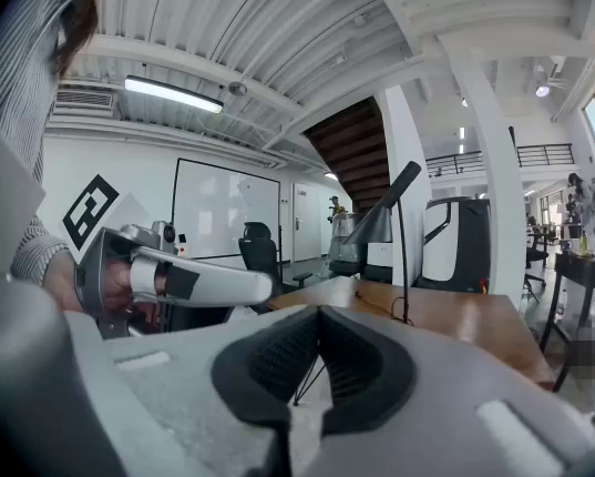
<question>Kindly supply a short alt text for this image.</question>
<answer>A wide-angle gripper view of a white industrial-style workspace with a wooden table and a person in a striped shirt.</answer>
<question>is the lamp at <383, 214> further away than 0.29 meters from cam</question>
<answer>yes</answer>
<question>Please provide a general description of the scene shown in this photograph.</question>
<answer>The photograph shows a bright indoor workspace with white walls, a white corrugated ceiling and a staircase in the background. A gripper with dark, textured fingers occupies the foreground, and a person in a striped shirt stands at the left holding a grey and white device. A wooden table, an office chair and a whiteboard are also visible.</answer>
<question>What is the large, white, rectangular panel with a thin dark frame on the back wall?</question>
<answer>A whiteboard</answer>
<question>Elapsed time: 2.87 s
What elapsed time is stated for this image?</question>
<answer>2.87 s</answer>
<question>How far is the point at <309, 133> from where the picture was taken, in meters?</question>
<answer>about 2.49 meters</answer>
